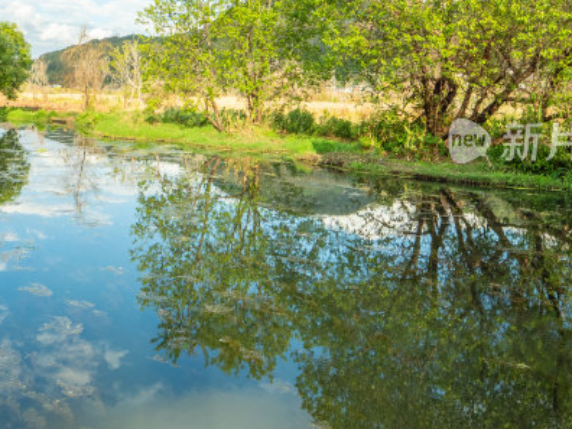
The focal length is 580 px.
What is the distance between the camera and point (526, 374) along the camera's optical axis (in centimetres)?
502

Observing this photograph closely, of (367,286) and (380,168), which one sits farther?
(380,168)

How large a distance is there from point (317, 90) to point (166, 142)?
6.24 meters

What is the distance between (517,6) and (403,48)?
3.06 meters

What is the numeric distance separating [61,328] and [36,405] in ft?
4.22

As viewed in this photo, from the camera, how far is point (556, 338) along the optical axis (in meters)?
5.81

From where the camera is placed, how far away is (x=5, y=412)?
373 cm

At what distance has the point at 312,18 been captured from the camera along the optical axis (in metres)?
20.2

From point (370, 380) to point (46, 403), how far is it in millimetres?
2334

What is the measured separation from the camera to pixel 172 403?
410 centimetres

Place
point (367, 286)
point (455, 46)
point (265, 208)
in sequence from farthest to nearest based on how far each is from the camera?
point (455, 46) > point (265, 208) > point (367, 286)

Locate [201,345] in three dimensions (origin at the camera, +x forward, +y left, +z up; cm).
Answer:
(500, 74, -109)

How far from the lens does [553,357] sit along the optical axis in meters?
5.40

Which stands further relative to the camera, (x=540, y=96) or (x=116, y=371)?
(x=540, y=96)

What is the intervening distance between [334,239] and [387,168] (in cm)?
801

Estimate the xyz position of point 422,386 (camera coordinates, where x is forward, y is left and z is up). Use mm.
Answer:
(4642, -951, -1221)

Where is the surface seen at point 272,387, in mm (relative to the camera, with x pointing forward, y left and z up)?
(4461, 132, -1244)

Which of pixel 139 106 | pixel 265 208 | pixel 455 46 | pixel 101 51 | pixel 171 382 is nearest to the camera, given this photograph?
pixel 171 382

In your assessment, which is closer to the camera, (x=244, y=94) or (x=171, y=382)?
(x=171, y=382)

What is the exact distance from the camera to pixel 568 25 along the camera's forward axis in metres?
14.4

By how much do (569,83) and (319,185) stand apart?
675 cm

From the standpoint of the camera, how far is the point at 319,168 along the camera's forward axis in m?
17.1

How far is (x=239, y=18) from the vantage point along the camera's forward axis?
20128 millimetres
